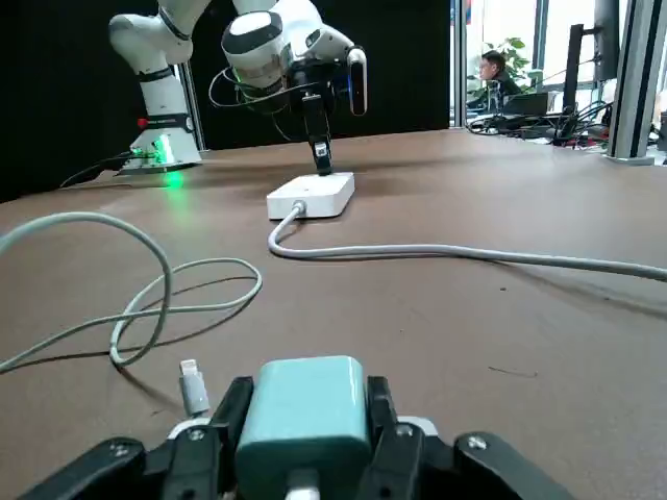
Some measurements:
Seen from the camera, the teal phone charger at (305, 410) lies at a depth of 4.8 inches.
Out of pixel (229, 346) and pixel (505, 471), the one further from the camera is pixel (229, 346).
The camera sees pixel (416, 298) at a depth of 10.1 inches.
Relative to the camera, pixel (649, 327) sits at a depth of 7.9 inches.
